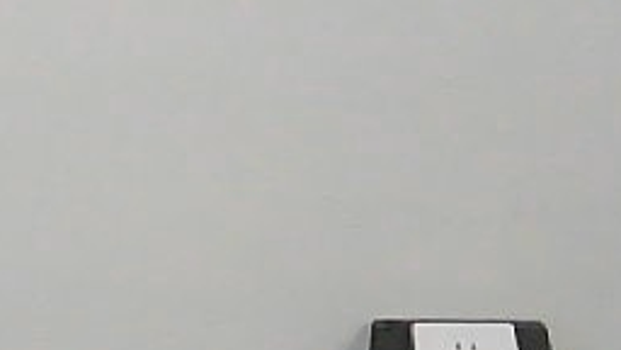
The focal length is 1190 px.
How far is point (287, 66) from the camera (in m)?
0.937
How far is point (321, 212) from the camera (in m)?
0.984
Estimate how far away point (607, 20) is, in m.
0.923
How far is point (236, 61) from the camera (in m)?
0.933
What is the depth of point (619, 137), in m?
0.961
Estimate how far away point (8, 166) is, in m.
0.967
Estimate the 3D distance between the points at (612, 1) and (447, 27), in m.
0.128
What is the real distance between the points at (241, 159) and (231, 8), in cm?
12.0
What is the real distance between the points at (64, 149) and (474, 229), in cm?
34.3
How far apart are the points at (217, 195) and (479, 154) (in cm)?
21.4
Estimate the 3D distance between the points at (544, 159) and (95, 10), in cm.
37.7
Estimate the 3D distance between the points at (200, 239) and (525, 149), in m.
0.272
